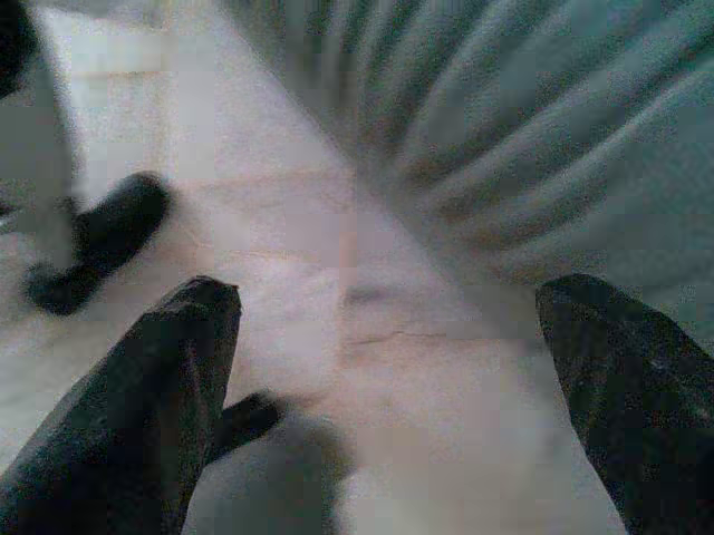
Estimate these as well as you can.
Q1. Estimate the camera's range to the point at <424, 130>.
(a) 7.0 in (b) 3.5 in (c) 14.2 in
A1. (a) 7.0 in

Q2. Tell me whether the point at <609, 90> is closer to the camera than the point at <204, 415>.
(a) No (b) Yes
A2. (a) No

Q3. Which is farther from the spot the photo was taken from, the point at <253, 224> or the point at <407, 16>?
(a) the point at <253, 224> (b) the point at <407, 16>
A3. (a) the point at <253, 224>

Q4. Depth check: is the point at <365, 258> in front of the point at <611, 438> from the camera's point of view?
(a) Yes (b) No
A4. (b) No

